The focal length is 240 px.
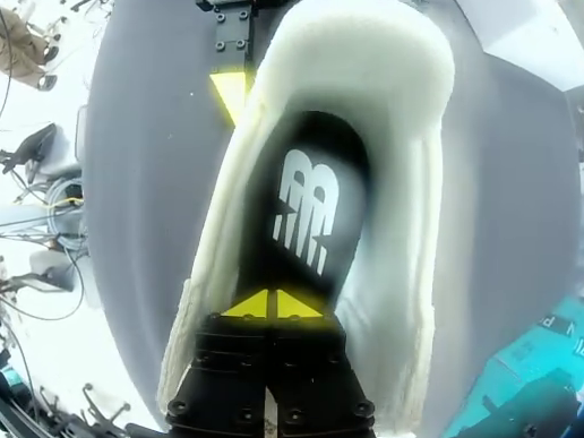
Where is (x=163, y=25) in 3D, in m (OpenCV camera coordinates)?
(-0.107, -0.164, 0.131)

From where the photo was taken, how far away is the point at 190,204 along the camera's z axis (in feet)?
0.48

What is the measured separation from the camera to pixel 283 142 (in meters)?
0.11

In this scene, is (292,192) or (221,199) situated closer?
(221,199)

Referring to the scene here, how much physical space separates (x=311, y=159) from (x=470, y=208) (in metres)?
0.15

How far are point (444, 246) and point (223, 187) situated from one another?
0.17 meters

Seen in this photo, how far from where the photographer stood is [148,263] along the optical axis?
151 millimetres

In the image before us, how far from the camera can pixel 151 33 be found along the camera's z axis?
13.1 cm

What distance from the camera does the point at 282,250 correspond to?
0.11m

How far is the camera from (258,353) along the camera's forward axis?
0.07 m

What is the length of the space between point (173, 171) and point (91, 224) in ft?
0.31

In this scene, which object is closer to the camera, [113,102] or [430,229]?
[430,229]

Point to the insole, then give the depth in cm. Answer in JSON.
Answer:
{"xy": [306, 213], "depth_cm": 11.3}

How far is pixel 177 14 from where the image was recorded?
0.13 metres

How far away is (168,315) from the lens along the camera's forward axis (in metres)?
0.15

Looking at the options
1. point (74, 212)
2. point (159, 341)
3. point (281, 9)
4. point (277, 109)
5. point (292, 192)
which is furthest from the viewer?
point (74, 212)

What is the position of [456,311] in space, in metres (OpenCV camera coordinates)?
(0.149, 0.085, 0.165)

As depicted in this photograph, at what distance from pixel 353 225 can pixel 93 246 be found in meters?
0.20
